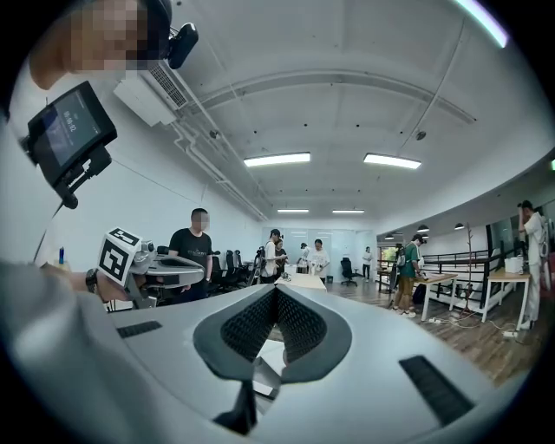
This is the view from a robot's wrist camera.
- In this picture, how far from the camera is the point at <239, 120>? Measure in meters. No need to be exact. Leave out the unit.
= 2.2
- Please compute the straight-line distance between the point at <226, 170> and the point at <329, 183>. Measure in meters. No need to be exact. Leave out the unit.
= 3.4
- Tell me the distance from the viewpoint to the point at <226, 170>. Measure in meters. No need to be exact. Leave out the unit.
= 3.5
- Depth of the point at <220, 290> from the viewer? Measure in meters. No need to be exact. Leave out the unit.
= 3.1
- Pick the nearer of the point at <329, 183> and the point at <188, 153>.
= point at <188, 153>
- Tell me the distance from the viewpoint to the point at <211, 106>. Measure in meters. No need to be exact. Leave out the unit.
= 1.6
- Find the distance between the point at <337, 290> and the camera. Measure in meters. No need to be exact. Leave out the unit.
= 3.7
